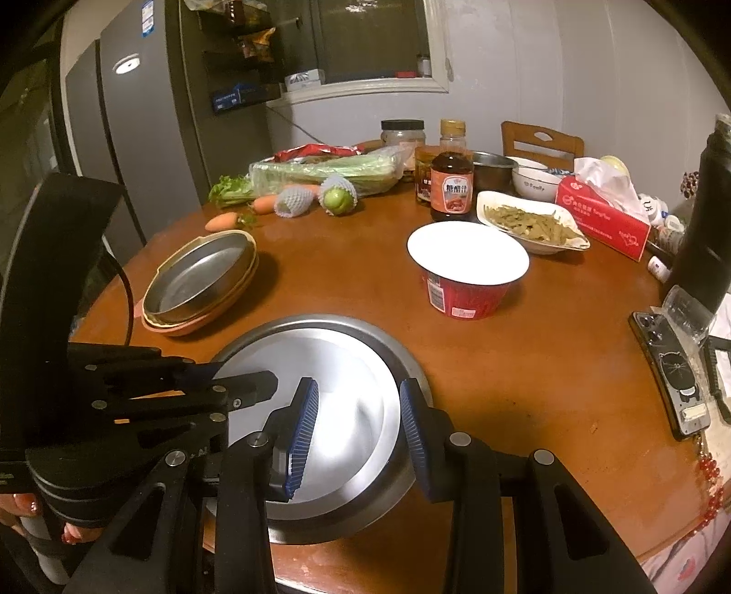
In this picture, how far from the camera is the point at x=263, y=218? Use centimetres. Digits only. 46.5
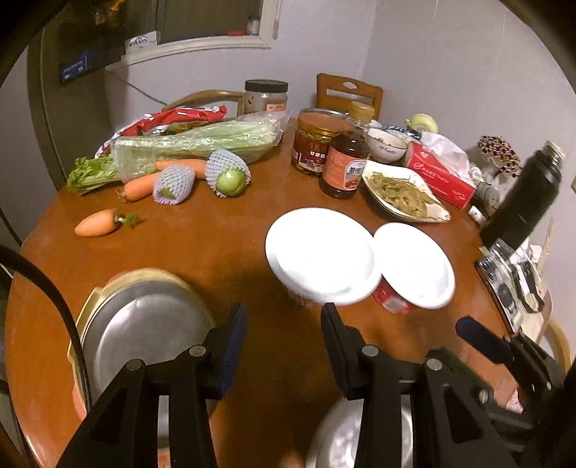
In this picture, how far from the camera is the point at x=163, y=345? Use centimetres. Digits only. 14.5
